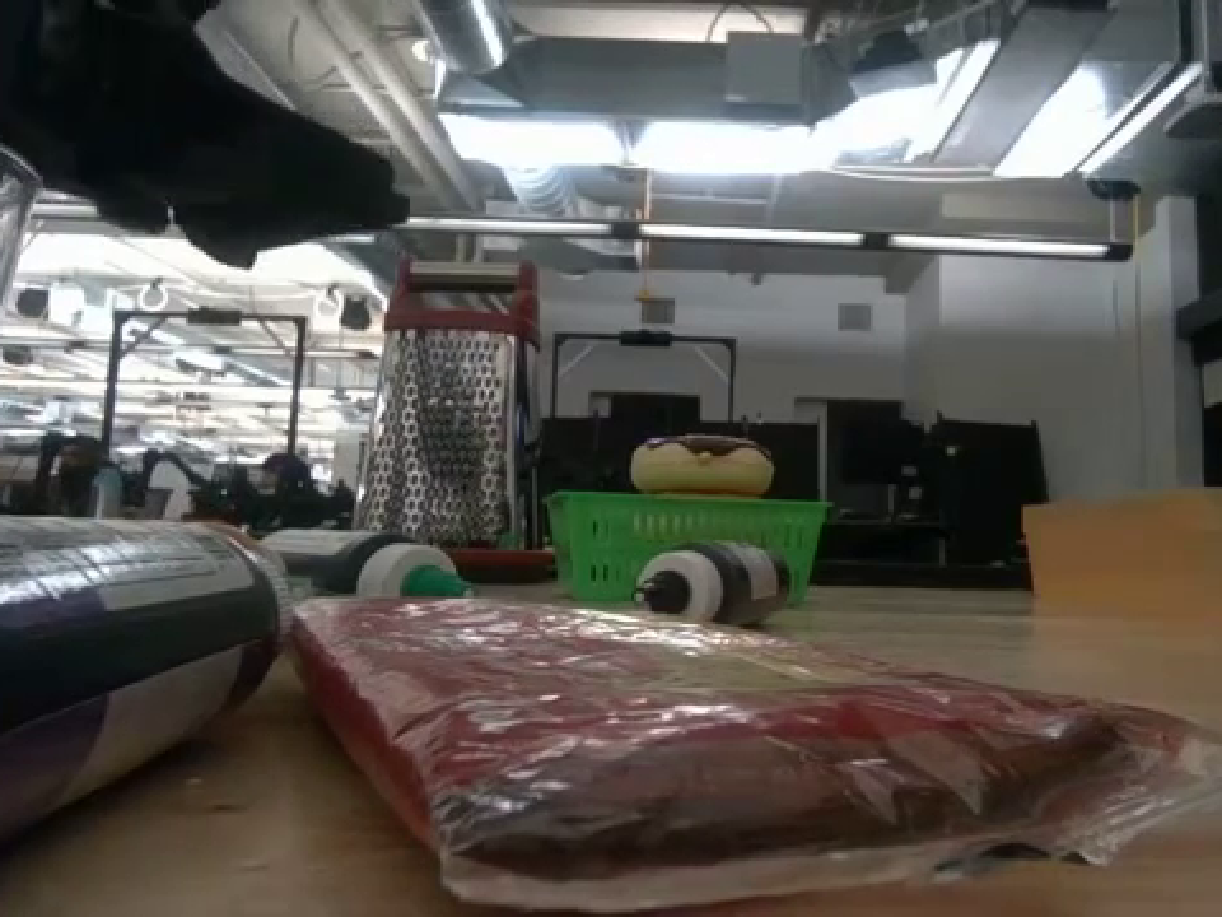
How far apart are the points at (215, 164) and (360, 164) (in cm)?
4.5
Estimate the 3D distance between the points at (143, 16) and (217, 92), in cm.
6.6
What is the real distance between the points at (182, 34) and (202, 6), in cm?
8.1
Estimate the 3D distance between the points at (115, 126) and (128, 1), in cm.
7.3
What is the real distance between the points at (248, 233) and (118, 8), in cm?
8.2
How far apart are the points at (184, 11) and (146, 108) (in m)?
0.096
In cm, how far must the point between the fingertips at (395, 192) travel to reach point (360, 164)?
2.5
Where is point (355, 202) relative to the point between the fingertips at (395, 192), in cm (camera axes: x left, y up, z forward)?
2.2, 0.1, 1.5
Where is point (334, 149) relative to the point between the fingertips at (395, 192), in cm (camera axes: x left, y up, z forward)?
1.0, 0.6, -2.9
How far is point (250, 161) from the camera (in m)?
0.281
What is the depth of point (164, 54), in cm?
25.9
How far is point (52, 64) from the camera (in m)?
0.240
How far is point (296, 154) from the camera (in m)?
0.286
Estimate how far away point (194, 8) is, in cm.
32.5
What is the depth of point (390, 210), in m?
0.336
